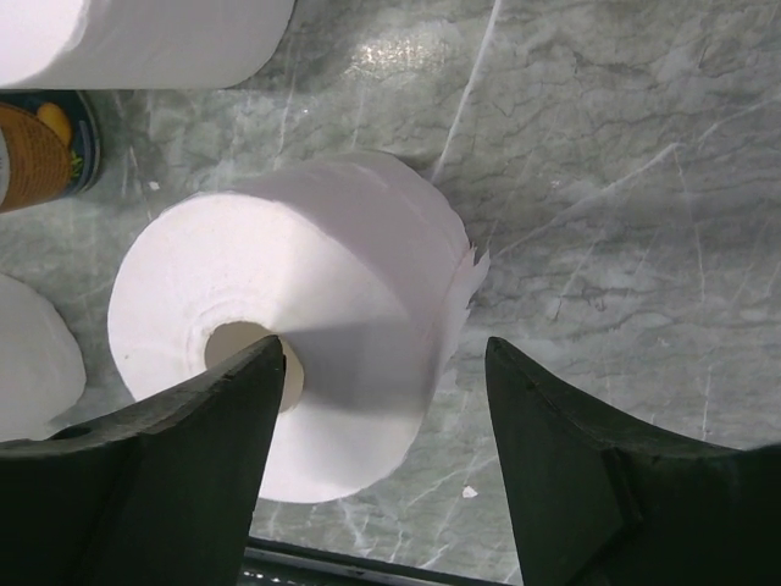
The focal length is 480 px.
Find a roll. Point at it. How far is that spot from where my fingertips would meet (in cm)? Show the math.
Where the fingertips would meet: at (382, 349), depth ~ 14.9 cm
Roll: at (339, 255), depth ~ 12.7 cm
Ahead = object depth - fingertip depth = 12.7 - 14.9 = -2.2 cm
Right of the fingertips ~ -1.0 cm
Down from the fingertips ~ -2.8 cm
Distance = sqrt(ahead**2 + right**2 + down**2) = sqrt((-2.2)**2 + (-1.0)**2 + (-2.8)**2) = 3.7 cm
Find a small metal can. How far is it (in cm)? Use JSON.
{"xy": [50, 143], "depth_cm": 21.9}
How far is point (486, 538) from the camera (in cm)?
29.0
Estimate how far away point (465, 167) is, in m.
0.209
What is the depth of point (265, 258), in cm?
13.2
